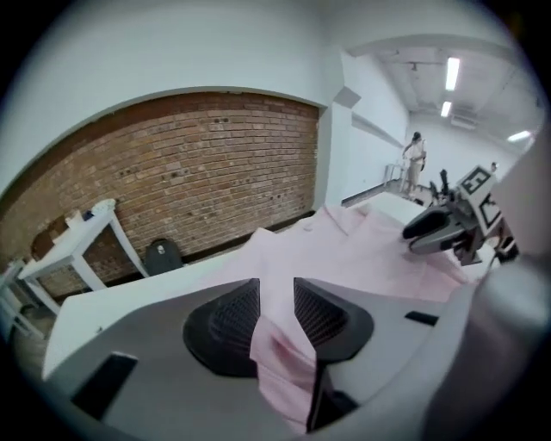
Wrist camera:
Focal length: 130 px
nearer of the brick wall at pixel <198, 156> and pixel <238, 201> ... The brick wall at pixel <198, 156>
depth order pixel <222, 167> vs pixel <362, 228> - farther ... Pixel <222, 167>
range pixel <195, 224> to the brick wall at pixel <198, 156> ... 0.574 m
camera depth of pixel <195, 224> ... 1.045 m
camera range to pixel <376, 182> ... 2.961 m
